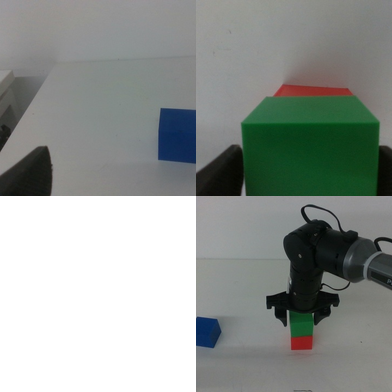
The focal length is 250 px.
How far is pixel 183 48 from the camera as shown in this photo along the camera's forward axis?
23.39 inches

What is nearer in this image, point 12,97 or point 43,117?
point 43,117

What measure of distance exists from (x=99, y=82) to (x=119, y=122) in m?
0.16

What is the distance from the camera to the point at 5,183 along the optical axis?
8.6 cm

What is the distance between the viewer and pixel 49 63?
66.6 cm

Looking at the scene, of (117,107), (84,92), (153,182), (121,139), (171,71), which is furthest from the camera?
(171,71)

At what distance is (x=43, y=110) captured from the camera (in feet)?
1.58

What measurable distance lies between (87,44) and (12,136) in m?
0.30

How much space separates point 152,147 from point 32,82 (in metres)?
0.45

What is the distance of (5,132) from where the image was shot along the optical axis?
1.609ft

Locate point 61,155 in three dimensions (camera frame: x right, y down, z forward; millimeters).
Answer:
(-52, 83, 365)

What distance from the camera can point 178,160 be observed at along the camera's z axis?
1.045 ft

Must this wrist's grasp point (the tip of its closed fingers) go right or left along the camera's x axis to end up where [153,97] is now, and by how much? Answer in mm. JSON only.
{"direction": "right", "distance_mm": 93}

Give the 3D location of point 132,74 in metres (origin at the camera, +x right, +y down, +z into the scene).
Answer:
(0.080, -0.055, 0.567)

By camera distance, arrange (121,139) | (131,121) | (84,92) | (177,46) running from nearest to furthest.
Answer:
1. (121,139)
2. (131,121)
3. (84,92)
4. (177,46)

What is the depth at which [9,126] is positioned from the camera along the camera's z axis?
0.69 meters

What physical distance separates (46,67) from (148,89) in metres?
0.31

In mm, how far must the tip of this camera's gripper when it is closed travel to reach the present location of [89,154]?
246

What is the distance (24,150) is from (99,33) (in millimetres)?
343

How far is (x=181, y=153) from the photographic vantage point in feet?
1.02

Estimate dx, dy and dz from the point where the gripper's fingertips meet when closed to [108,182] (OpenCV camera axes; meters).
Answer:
(-0.002, 0.074, 0.191)

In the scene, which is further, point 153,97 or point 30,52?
point 30,52

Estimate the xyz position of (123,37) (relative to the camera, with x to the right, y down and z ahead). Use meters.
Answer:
(0.062, -0.149, 0.602)

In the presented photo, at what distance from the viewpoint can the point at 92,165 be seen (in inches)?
13.32

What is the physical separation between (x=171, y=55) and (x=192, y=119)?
335 mm

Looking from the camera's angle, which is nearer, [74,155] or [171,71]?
[74,155]

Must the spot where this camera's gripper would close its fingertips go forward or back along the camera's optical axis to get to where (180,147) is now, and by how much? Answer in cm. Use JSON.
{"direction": "forward", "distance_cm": 18.6}
